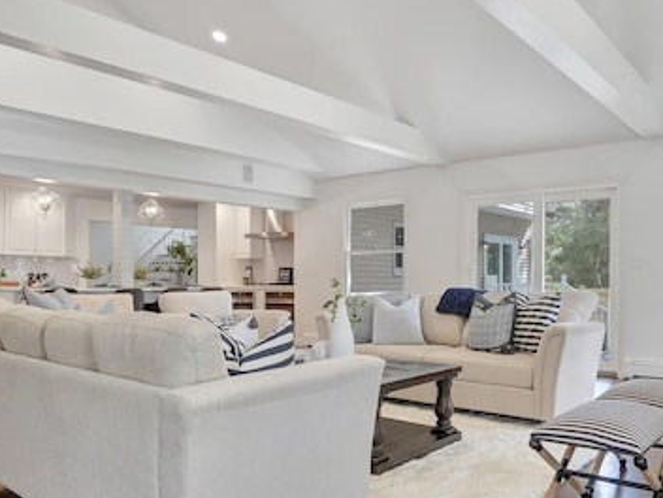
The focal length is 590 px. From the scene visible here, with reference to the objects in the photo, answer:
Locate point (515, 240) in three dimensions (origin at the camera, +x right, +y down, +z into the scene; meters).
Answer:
(2.17, -0.09, 6.87)

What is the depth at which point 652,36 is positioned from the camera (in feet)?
15.3

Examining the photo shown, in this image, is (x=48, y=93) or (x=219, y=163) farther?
(x=219, y=163)

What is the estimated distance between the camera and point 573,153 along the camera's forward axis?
6380 millimetres

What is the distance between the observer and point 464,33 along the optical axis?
17.3 feet

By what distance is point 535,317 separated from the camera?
4.44 metres

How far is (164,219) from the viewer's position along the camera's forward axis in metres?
11.3

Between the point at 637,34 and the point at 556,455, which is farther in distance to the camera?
the point at 637,34

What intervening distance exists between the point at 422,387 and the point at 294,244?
16.8 feet

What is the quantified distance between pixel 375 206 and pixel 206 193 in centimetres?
228

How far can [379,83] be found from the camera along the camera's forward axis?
6331 mm

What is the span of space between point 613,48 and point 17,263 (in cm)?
858

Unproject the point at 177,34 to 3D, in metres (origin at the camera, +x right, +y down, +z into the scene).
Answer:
(-1.63, -2.29, 6.60)

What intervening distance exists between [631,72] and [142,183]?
210 inches

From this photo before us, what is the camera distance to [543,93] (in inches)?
223

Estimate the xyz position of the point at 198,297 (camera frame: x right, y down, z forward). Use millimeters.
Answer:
(-1366, 508, 6255)

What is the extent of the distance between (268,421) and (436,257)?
5743 millimetres

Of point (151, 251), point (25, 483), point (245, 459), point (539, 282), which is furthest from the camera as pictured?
point (151, 251)

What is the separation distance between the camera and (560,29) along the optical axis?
11.9ft

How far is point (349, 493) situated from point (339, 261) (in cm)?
640

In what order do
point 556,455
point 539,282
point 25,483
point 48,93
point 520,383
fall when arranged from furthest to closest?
point 539,282, point 48,93, point 520,383, point 556,455, point 25,483

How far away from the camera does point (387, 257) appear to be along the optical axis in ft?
26.9

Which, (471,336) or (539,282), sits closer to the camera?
(471,336)
